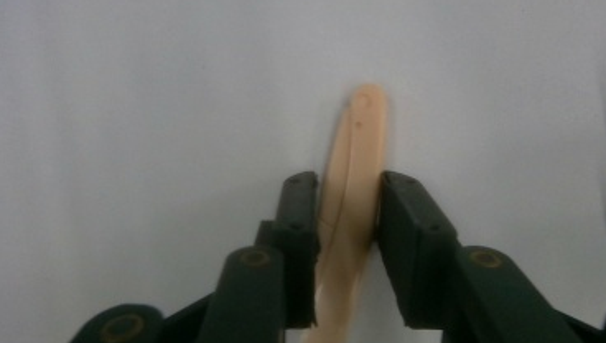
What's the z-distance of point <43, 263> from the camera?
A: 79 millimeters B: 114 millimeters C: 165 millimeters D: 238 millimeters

B

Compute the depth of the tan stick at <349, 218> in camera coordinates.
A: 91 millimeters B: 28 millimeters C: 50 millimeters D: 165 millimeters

A

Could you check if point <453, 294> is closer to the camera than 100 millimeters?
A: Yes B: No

A

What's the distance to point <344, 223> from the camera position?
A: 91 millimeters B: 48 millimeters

A

